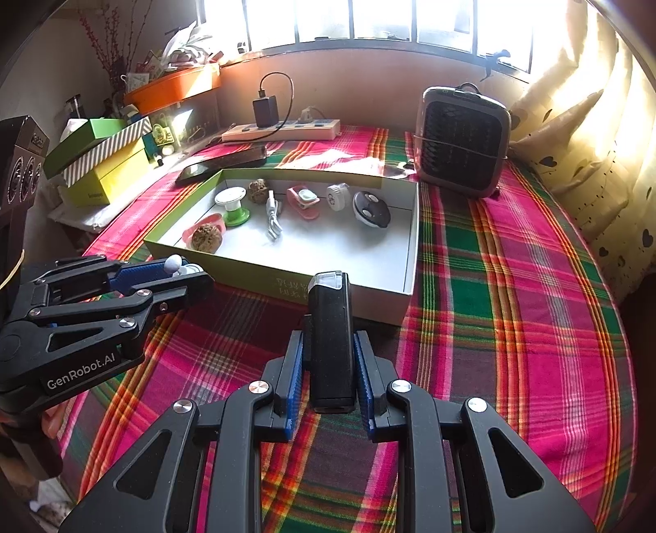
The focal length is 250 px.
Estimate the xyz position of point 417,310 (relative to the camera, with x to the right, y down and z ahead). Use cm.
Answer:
(6.7, 2.5, 17.6)

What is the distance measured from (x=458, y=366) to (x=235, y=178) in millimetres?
309

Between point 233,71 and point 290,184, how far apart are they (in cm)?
53.7

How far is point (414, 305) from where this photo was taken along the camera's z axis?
0.586 feet

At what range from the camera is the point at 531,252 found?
0.209 meters

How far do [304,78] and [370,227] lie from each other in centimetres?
50.1

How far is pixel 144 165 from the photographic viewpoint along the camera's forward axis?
17.03 inches

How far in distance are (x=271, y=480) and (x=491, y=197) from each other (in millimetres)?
382

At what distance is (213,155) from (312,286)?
46.3 cm

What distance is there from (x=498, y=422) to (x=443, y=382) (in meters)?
0.090

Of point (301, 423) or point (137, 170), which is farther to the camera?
point (137, 170)

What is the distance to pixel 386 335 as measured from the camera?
164mm

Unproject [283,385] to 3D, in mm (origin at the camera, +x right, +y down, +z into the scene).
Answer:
(-15, 38, 80)

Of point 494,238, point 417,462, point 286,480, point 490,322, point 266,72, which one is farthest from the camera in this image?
point 266,72

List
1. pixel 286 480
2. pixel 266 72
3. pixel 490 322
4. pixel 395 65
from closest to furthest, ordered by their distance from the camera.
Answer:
pixel 286 480, pixel 490 322, pixel 395 65, pixel 266 72

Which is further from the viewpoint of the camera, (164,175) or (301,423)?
(164,175)

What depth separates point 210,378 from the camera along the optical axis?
148mm

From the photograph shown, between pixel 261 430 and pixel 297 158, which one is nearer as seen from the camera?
pixel 261 430

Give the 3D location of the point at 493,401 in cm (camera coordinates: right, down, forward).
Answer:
(10.9, 8.2, 12.3)

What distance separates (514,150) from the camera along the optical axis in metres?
0.373

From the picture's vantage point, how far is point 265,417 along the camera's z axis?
0.069 m

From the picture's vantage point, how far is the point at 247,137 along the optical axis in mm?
456

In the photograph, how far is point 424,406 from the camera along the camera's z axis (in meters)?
0.067
